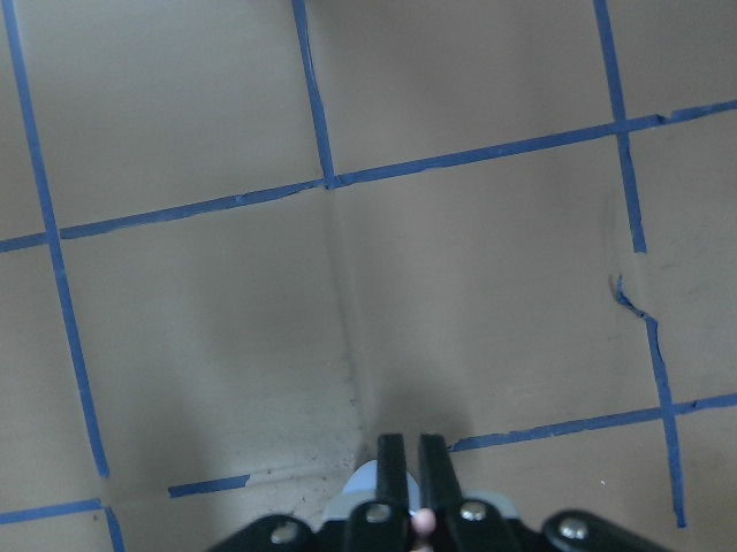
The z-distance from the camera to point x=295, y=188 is 444 mm.
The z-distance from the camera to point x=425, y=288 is 443 mm.
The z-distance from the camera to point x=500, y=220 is 437 mm.
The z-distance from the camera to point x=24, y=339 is 462 mm.
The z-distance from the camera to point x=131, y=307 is 456 mm.
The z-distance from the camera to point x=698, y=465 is 440 mm.
